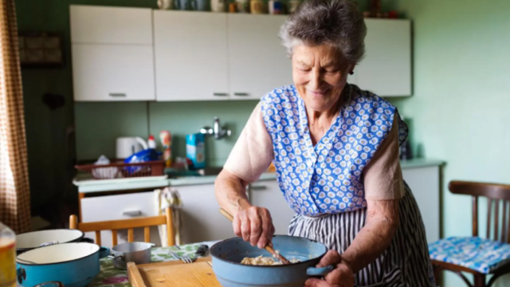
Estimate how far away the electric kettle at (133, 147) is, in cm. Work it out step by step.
Endpoints: (115, 147), (148, 147)
Real size ≈ 22.0 cm
Apparent size = 148 - 115 = 33 px
Focal length ≈ 470 px
Distance from the camera = focal length * real size / apparent size = 470 * 22.0 / 33 = 313.3 cm
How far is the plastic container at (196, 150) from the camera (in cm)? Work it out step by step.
Endpoints: (195, 133), (196, 168)
Real size ≈ 25.3 cm
Apparent size = sqrt((196 - 195)^2 + (168 - 133)^2) = 35 px
Distance from the camera = focal length * real size / apparent size = 470 * 25.3 / 35 = 339.7 cm
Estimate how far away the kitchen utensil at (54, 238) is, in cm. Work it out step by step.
Endpoints: (16, 246), (83, 232)
Real size ≈ 20.4 cm
Apparent size = sqrt((83 - 16)^2 + (246 - 232)^2) = 68 px
Distance from the camera = focal length * real size / apparent size = 470 * 20.4 / 68 = 141.0 cm
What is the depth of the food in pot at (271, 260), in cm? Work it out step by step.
Endpoints: (241, 260), (301, 260)
Real size ≈ 14.6 cm
Apparent size = 301 - 241 = 60 px
Distance from the camera = focal length * real size / apparent size = 470 * 14.6 / 60 = 114.4 cm
